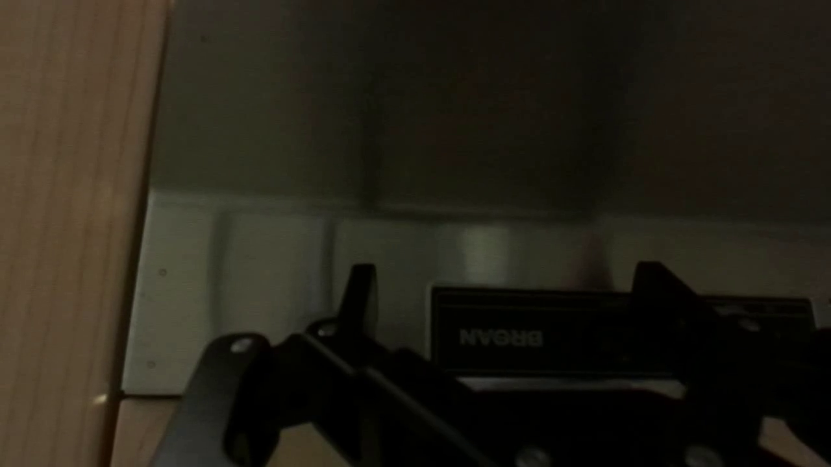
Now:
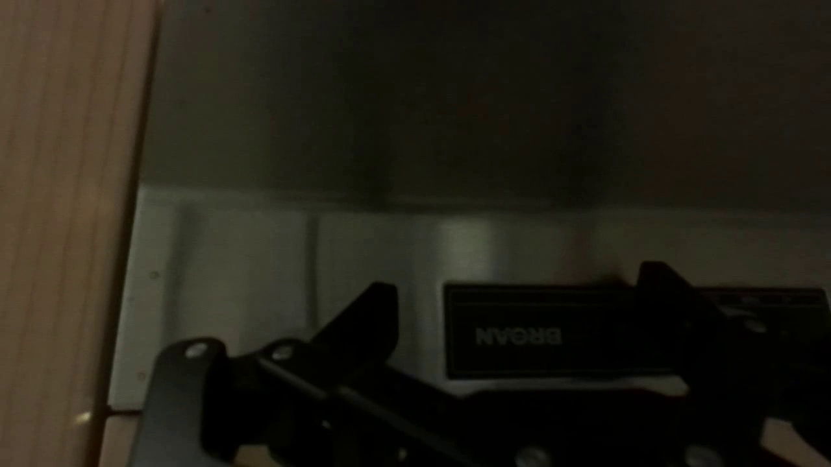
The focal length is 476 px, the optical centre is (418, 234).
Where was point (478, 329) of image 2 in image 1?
[462, 330]
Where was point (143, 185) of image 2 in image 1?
[152, 189]
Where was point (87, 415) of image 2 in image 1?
[103, 397]
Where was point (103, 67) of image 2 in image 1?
[118, 73]
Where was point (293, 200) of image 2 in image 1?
[292, 204]
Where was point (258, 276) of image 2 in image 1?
[257, 275]
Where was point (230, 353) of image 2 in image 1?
on the gripper
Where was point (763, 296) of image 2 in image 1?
[749, 304]
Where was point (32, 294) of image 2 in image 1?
[55, 287]
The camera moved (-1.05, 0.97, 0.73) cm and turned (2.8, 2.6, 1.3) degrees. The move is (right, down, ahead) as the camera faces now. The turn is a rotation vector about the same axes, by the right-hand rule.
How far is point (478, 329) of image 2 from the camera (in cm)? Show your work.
Same point in image 1: (462, 330)
Lens distortion: small
Corrected for the turn = (462, 330) rotated by (-2.8, -2.6, -1.3) degrees = (443, 353)
Parallax in x = 443 - 478 = -35 px
Pixels from centre = 443 - 418 = 25 px
Depth = (focal length * move right - pixels from centre * move ahead) / parallax = (476 * (-1.05) - 25 * 0.73) / (-35) = (-499.8 - 18.25) / (-35) = -518.05 / (-35) = 14.8 cm
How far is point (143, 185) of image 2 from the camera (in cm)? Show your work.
Same point in image 1: (152, 189)
Lens distortion: small
Corrected for the turn = (152, 189) rotated by (-2.8, -2.6, -1.3) degrees = (123, 218)
Parallax in y = 218 - 185 = 33 px
Pixels from centre = 218 - 234 = -16 px
Depth = (focal length * move down - pixels from centre * move ahead) / parallax = (476 * 0.97 - (-16) * 0.73) / 33 = (461.72 - (-11.68)) / 33 = 473.4 / 33 = 14.3 cm
